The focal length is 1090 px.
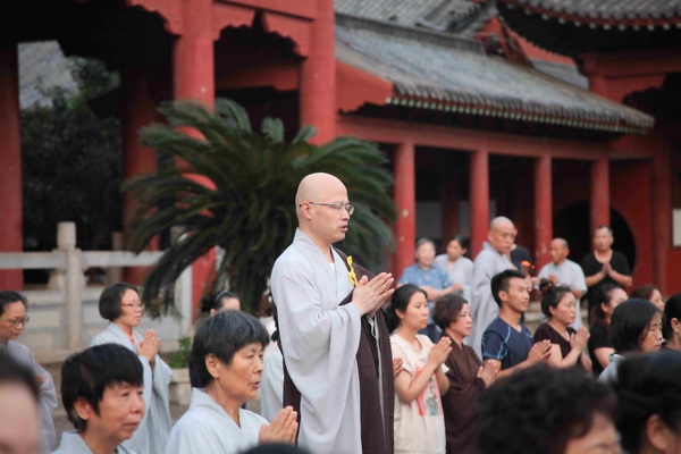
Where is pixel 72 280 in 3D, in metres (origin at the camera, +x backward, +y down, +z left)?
(-10.78, 0.53, 2.65)

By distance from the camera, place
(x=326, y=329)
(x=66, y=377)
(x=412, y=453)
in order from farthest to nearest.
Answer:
(x=412, y=453) > (x=326, y=329) > (x=66, y=377)

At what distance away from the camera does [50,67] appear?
22719mm

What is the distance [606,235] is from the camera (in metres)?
10.1

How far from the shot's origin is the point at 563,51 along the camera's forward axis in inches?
728

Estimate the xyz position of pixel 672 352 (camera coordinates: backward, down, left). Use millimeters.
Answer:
(-2727, 313, -828)

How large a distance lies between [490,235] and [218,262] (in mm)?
3481

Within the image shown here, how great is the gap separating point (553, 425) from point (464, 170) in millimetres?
15999

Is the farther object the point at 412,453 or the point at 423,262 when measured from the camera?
the point at 423,262

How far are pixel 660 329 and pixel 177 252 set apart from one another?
4.81m

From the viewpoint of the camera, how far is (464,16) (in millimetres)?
18391

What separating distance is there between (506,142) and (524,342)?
975cm

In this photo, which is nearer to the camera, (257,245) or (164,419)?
(164,419)

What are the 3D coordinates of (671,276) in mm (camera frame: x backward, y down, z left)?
(-18859, 851, -5705)

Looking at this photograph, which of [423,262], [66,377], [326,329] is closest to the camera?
[66,377]

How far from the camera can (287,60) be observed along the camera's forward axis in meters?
12.6

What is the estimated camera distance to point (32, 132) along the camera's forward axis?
1842 centimetres

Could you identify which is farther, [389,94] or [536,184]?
[536,184]

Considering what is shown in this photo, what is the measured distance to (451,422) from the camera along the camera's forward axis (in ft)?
20.1

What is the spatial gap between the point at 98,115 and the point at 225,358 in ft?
41.1

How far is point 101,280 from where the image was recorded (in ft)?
69.2

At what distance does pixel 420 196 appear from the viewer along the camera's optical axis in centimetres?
1873

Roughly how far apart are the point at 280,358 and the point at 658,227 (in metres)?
14.3
